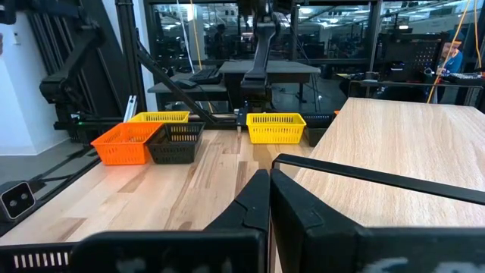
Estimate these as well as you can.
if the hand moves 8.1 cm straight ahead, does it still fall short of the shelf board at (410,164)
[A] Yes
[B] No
A
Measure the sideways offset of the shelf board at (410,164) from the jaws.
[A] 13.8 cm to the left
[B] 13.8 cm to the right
B
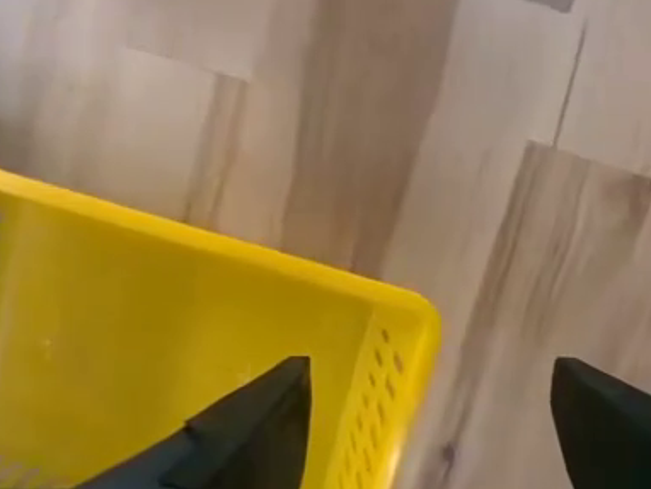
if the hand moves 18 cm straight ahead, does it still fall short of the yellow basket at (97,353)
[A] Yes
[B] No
B
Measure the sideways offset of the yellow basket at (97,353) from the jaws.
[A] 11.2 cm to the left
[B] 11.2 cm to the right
A
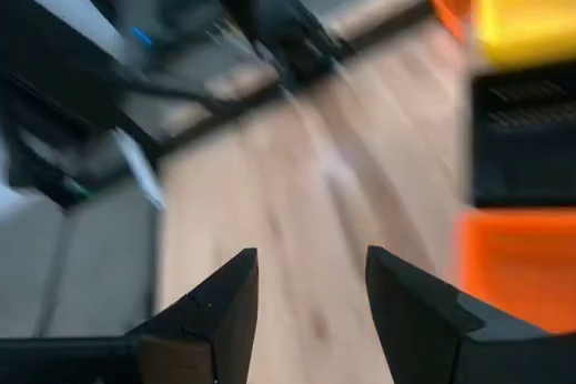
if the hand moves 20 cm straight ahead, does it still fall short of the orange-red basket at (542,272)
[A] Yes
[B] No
B
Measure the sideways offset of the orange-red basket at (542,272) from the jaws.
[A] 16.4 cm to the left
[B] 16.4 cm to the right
B
